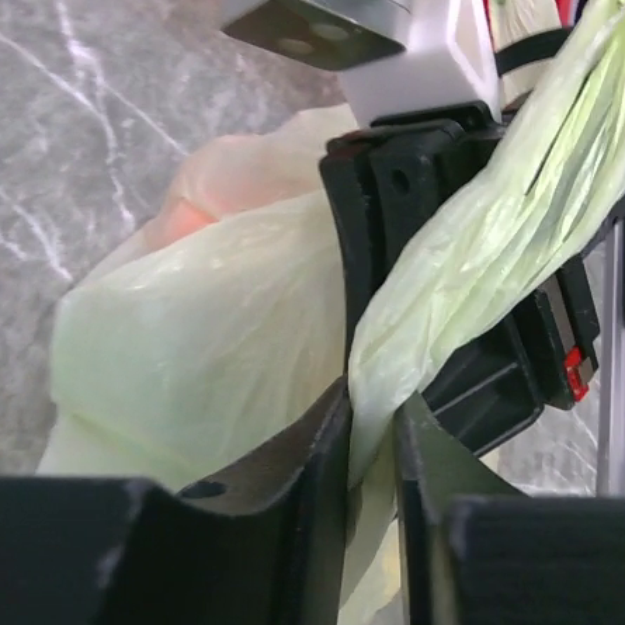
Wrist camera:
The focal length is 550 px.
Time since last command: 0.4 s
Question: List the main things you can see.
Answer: Plastic bag, gripper fingers, black and white device parts, grey marbled surface

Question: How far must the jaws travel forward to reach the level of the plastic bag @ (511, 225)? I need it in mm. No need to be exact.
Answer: About 19 millimetres.

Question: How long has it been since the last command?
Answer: 0.4 s

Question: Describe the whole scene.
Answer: A pale green, translucent plastic bag is pinched between dark gripper fingers, with part of it twisted up to the right. Black and white device parts sit behind it. The surface underneath is grey with white marble-like veins.

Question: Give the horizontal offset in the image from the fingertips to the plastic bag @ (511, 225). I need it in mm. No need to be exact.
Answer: Looks like 32 millimetres to the right.

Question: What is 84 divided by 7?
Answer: 84 divided by 7 is 12.

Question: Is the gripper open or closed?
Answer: The gripper is closed on the plastic bag.

